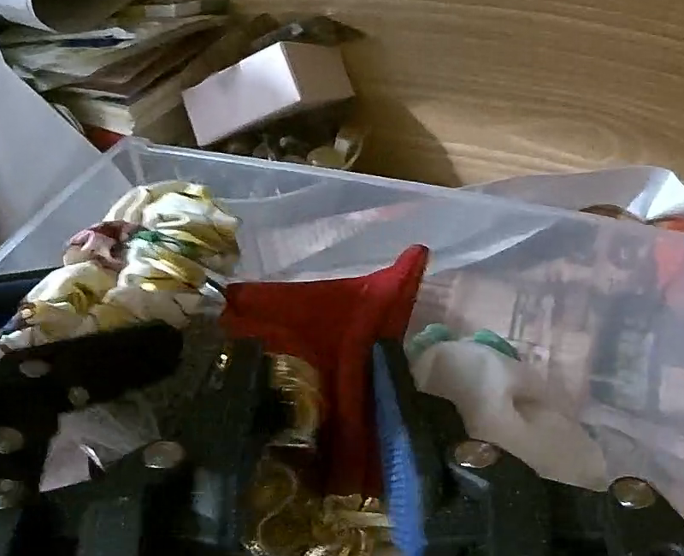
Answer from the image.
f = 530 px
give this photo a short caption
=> gripper reaching into a cluttered clear bin
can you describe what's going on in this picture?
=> a black gripper is reaching into a clear plastic bin, with a red fabric item between its jaws. the bin also holds a patterned scrunchie-like piece of fabric, some shiny gold-coloured items and a pale pouch-like thing. behind it there's a wood-grain surface with a white box and a pile of papers or books.
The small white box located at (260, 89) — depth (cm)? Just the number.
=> 25.4
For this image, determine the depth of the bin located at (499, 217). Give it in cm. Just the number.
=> 19.6
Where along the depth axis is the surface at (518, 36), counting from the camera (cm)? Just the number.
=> 25.1
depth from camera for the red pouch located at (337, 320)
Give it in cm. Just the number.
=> 14.5
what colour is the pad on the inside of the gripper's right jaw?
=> it's blue.
